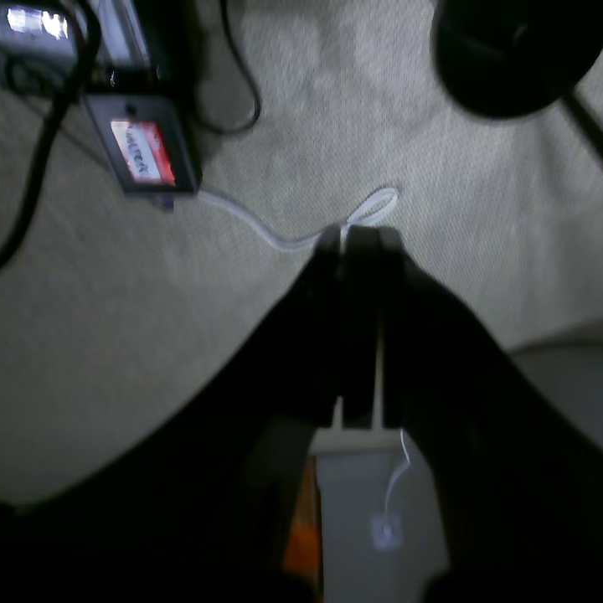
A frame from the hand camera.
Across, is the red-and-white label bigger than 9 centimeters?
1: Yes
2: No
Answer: 2
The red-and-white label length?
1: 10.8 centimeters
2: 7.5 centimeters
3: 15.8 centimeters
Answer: 2
